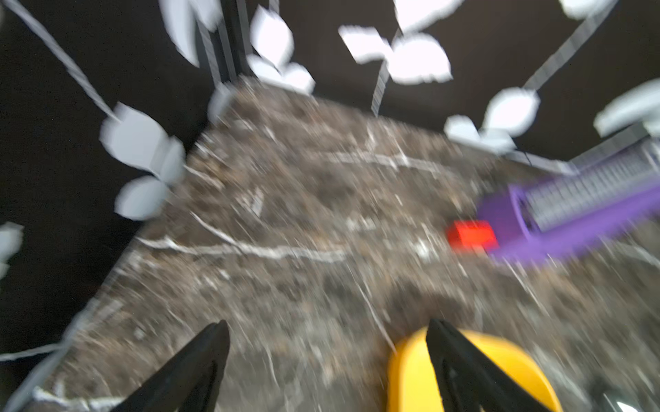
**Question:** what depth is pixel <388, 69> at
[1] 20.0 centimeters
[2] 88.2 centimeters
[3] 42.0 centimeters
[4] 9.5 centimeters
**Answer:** [3]

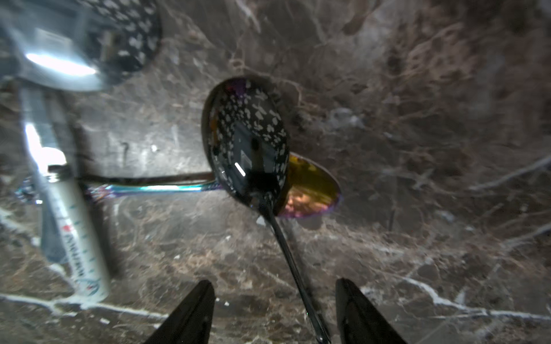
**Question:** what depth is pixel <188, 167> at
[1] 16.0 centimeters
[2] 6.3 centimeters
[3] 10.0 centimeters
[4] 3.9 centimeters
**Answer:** [3]

